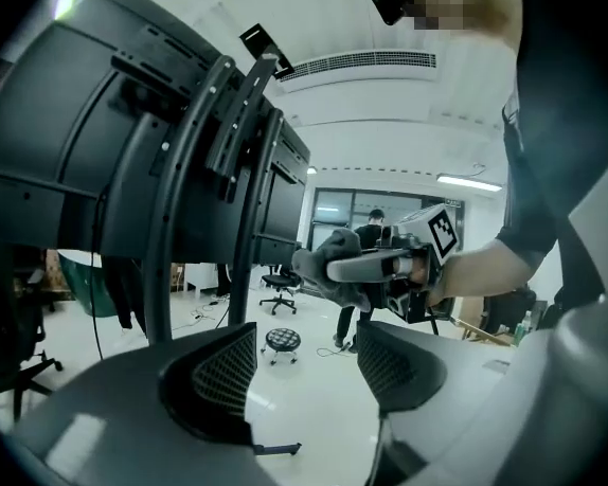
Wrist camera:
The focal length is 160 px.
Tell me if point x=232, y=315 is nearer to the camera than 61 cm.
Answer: yes
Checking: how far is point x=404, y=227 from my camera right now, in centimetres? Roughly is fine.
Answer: approx. 20 cm
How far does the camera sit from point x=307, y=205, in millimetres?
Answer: approx. 3972 mm
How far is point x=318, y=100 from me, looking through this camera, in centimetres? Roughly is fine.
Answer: approx. 135 cm
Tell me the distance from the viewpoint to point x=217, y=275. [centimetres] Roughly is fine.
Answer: approx. 261 cm
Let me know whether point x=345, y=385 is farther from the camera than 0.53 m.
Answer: yes
